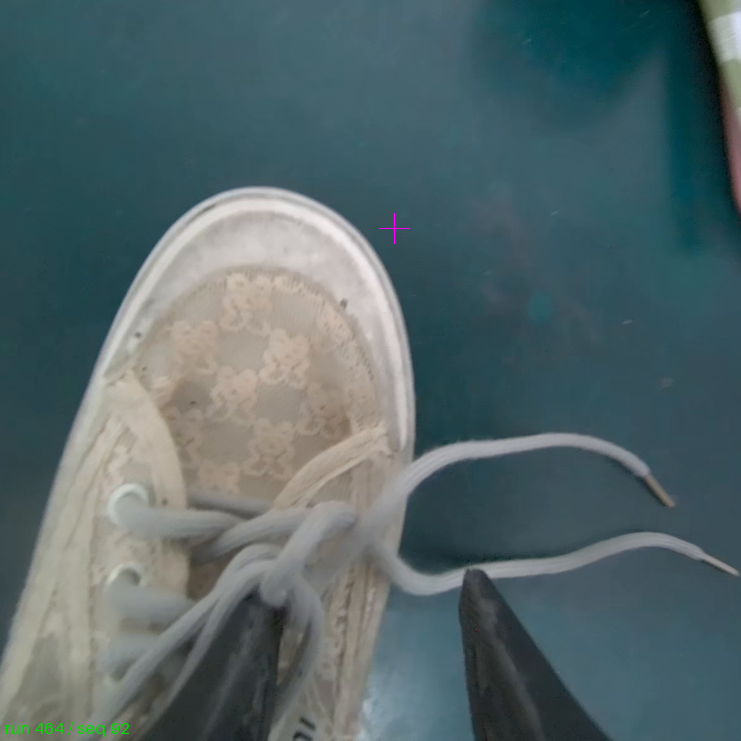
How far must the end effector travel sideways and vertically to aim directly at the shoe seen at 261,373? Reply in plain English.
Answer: Aligning the claw with the shoe seen at 261,373 in the gripper's own frame takes 39 millimetres left and 21 millimetres up.
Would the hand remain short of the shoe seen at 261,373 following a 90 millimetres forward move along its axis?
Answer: no
